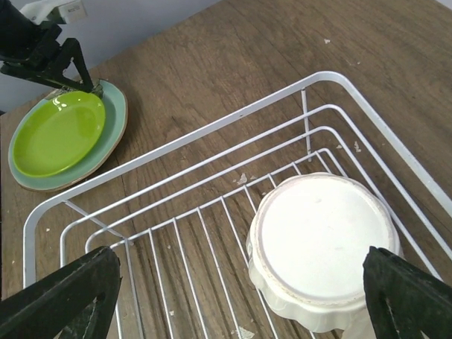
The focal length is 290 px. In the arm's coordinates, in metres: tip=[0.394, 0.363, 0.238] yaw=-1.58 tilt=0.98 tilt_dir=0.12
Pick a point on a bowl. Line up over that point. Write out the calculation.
Bowl: at (320, 242)
Going straight down, the gripper lands at: (278, 304)
Offset right in the image ≈ 0.038 m
Offset up in the image ≈ 0.045 m
Image right, in the arm's axes = (cos(yaw), sin(yaw)) = (cos(-1.58), sin(-1.58)) = (-0.009, -1.000)
Image up, in the arm's axes = (-sin(yaw), cos(yaw)) = (1.000, -0.009)
Move = offset right × image right + offset up × image up = 0.038 × (-0.009, -1.000) + 0.045 × (1.000, -0.009) = (0.045, -0.038) m
New position = tip + move = (0.394, 0.363) + (0.045, -0.038) = (0.439, 0.325) m
Distance to move = √(0.045² + (-0.038)²) = 0.059 m
Lined up to begin with (within 0.02 m)? 0.059 ≥ 0.02, so no
